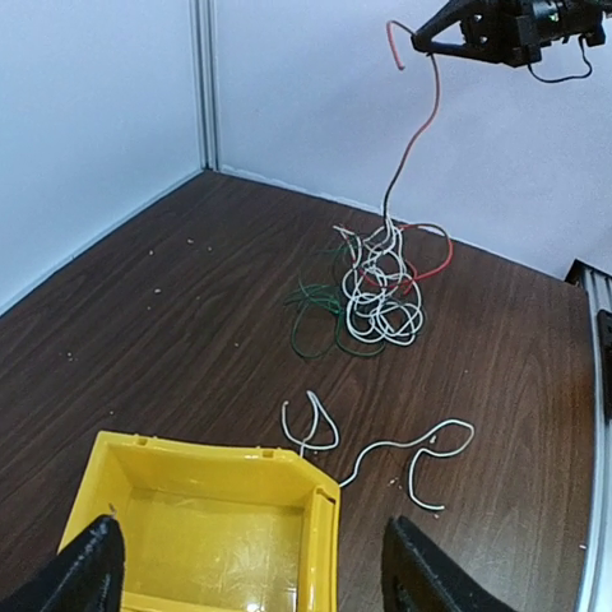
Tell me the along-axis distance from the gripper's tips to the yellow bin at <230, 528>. Estimated 15.3 cm.
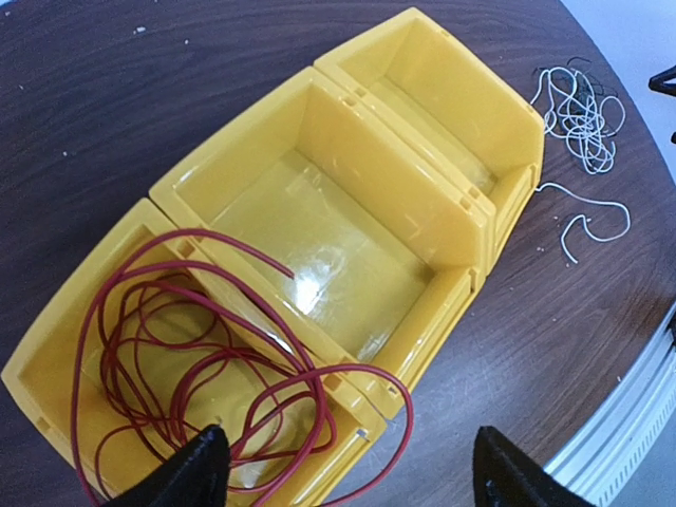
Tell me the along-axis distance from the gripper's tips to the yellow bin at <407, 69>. Estimated 25.5 cm.
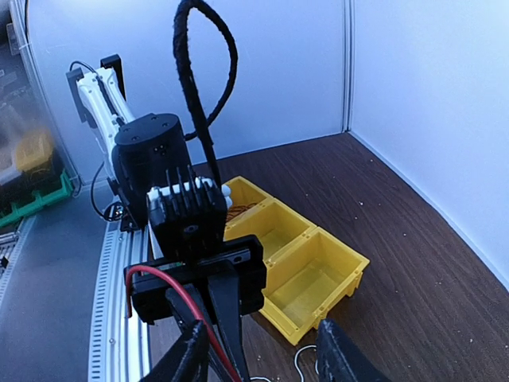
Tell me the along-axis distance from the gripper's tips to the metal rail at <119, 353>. Estimated 16.5 cm.
